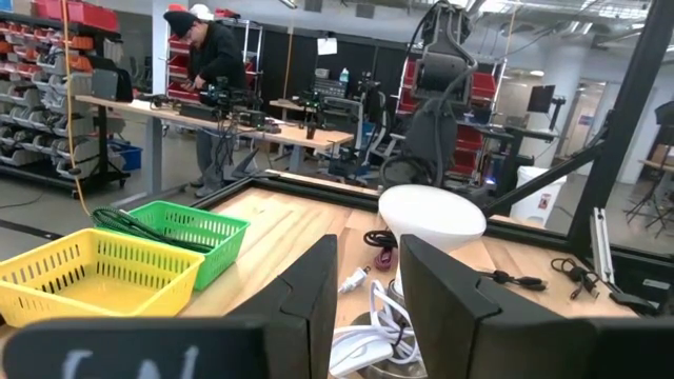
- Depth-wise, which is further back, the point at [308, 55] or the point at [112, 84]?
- The point at [308, 55]
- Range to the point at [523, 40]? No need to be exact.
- 4.1m
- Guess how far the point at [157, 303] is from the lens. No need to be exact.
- 0.3m
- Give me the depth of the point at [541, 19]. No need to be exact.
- 4.0m
